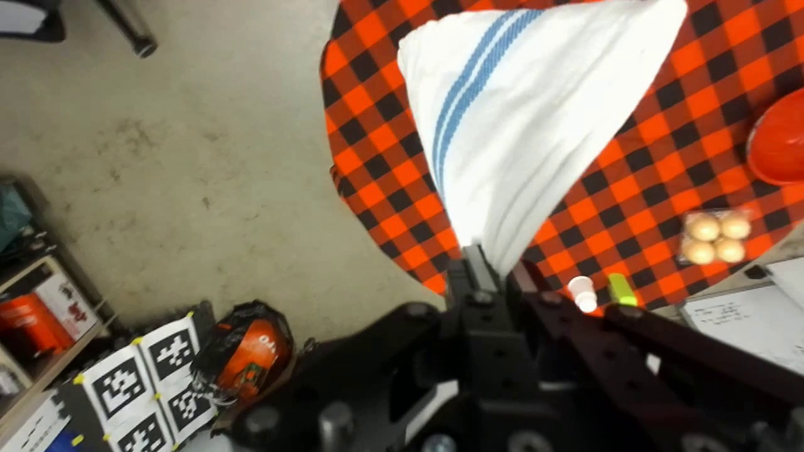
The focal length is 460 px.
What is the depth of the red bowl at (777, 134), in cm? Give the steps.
Actual size ≈ 13.7 cm
Opposite edges: (775, 103), (775, 184)
Size in pixels = 184 − 103 = 81 px
Depth = focal length × actual size ÷ size in pixels = 460 × 13.7 ÷ 81 = 77.8 cm
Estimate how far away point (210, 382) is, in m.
1.867
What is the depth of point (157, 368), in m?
1.935
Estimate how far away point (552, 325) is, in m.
0.118
